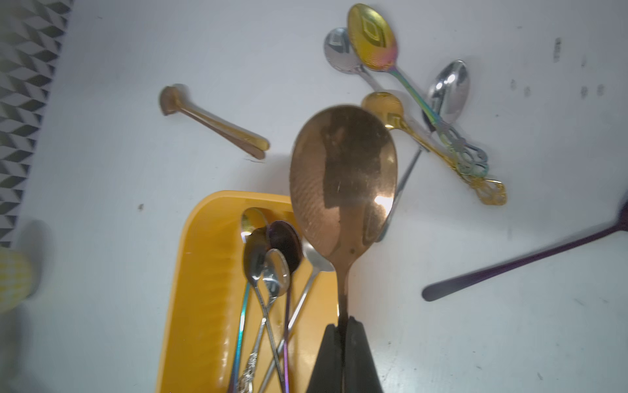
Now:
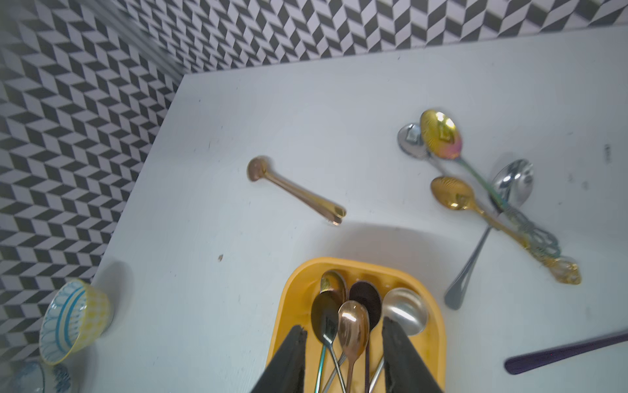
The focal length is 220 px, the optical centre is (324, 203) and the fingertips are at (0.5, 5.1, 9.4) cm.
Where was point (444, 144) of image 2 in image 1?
[374, 47]
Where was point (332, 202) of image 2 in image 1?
[254, 135]
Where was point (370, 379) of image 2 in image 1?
[290, 315]
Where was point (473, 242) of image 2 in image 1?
[403, 168]
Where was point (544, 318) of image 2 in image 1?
[465, 243]
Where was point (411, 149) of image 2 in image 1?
[340, 61]
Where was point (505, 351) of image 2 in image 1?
[424, 279]
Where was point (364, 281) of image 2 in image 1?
[283, 220]
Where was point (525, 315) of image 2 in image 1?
[447, 242]
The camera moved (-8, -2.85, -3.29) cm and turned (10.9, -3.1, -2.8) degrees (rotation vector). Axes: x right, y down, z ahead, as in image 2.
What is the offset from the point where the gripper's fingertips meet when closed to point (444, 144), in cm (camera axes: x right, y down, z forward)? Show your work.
Same point in image 1: (374, 47)
Lens distortion: small
Corrected for the turn = (374, 47) rotated by (-10.9, 3.1, 2.8) degrees = (387, 104)
Disparity in x = 387 - 444 = -57 px
Pixels from centre = 387 - 324 = 63 px
Depth = (focal length * move right - pixels from centre * move ahead) / disparity = (220 * (-8) - 63 * (-3.29)) / (-57) = (-1760 - (-207.27)) / (-57) = -1552.73 / (-57) = 27.2 cm
Right of the camera ~ 14.8 cm
Down from the camera ~ -6.8 cm
From the fingertips = (right, down, depth) - fingertips = (14.8, -6.8, 27.2) - (0.5, 5.1, 9.4) = (14.3, -11.9, 17.8) cm
Between the fingers? no
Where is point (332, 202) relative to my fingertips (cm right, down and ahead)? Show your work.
Same point in image 1: (254, 135)
Lens distortion: small
Corrected for the turn = (254, 135) rotated by (-10.9, 3.1, 2.8) degrees = (272, 177)
Disparity in x = 272 - 332 = -60 px
Pixels from centre = 272 - 324 = -52 px
Depth = (focal length * move right - pixels from centre * move ahead) / disparity = (220 * (-8) - (-52) * (-3.29)) / (-60) = (-1760 - 171.08) / (-60) = -1931.08 / (-60) = 32.2 cm
Right of the camera = (x - centre x) * depth / focal length = (332 - 324) * 32.2 / 220 = 1.2 cm
Down from the camera = (y - centre y) * depth / focal length = (202 - 203) * 32.2 / 220 = -0.1 cm
From the fingertips = (right, down, depth) - fingertips = (1.2, -0.1, 32.2) - (0.5, 5.1, 9.4) = (0.7, -5.2, 22.8) cm
Between the fingers? no
